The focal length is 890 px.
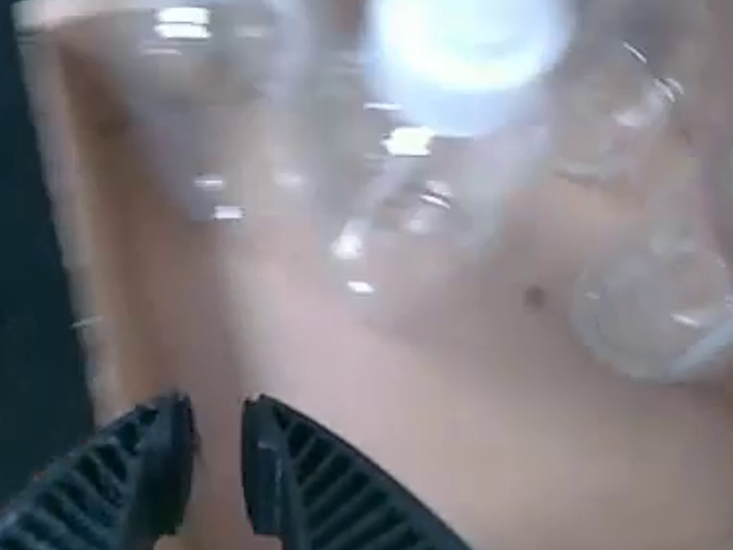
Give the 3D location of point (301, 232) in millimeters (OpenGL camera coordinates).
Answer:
(-17, 11, -227)

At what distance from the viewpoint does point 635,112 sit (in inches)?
9.32

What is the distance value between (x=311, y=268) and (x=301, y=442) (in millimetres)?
106

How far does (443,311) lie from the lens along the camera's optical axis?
22.5 cm

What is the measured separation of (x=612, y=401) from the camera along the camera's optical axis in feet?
0.726

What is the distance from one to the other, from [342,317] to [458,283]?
0.030m

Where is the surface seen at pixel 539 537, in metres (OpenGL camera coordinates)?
(0.041, -0.062, -0.214)

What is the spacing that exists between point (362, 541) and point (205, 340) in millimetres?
126

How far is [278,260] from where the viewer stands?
226 mm

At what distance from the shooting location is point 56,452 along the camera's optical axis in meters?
0.214

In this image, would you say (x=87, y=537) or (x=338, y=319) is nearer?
(x=87, y=537)

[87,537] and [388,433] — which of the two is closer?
[87,537]

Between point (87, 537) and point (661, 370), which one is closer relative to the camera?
point (87, 537)

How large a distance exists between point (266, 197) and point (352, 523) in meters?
0.135

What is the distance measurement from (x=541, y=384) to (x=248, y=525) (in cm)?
7.9

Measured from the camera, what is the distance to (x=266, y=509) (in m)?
0.121

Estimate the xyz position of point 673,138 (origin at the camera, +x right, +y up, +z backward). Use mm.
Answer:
(77, 34, -236)

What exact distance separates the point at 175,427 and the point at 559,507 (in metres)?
0.123

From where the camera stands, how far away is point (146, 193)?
0.746 ft

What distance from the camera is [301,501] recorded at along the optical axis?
0.356 ft

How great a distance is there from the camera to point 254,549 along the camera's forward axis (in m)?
0.210
